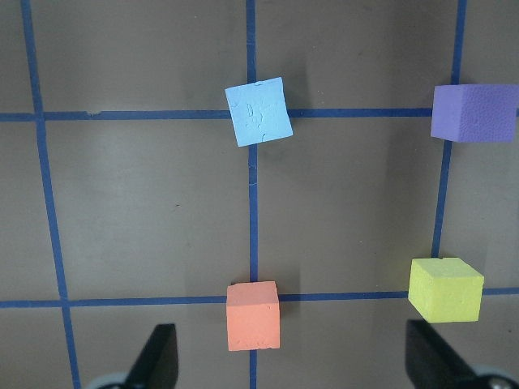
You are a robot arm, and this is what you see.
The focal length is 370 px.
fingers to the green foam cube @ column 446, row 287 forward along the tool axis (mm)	273
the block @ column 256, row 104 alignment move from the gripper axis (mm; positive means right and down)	[-18, -128]
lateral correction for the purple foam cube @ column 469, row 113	right
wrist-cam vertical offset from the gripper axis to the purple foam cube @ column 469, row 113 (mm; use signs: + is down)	-122
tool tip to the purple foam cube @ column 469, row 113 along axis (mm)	242
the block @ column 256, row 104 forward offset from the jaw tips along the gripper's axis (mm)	234
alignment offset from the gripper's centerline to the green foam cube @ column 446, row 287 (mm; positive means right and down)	[204, 77]
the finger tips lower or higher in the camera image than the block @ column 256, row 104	lower
